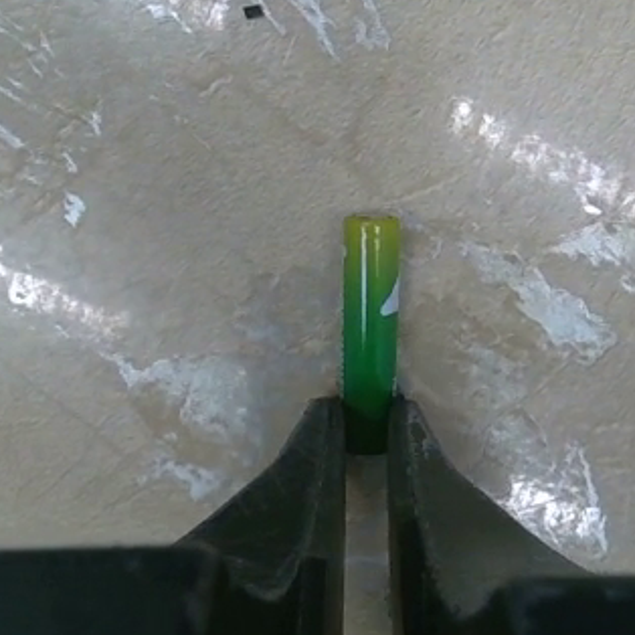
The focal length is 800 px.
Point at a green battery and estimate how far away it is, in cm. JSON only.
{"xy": [371, 267], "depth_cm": 13.8}
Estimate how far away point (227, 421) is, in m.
0.152
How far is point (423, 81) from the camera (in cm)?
13.9
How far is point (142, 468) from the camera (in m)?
0.154
